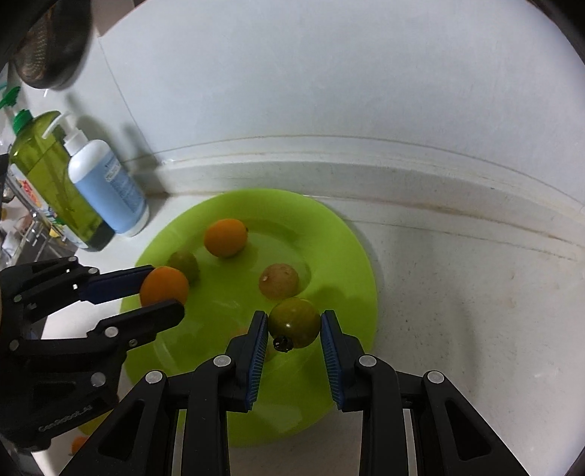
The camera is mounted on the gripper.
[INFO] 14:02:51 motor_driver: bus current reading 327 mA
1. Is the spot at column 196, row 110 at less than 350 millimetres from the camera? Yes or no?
Yes.
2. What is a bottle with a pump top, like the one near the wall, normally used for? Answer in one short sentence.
It is normally used to dispense liquid such as soap.
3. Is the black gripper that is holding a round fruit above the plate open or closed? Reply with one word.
Closed
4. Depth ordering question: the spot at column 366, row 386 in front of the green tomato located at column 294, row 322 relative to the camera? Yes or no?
Yes.
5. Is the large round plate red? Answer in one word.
No
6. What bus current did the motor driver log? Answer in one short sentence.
The logged bus current was 327 mA.
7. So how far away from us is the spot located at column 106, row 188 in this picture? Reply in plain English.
Around 190 millimetres.
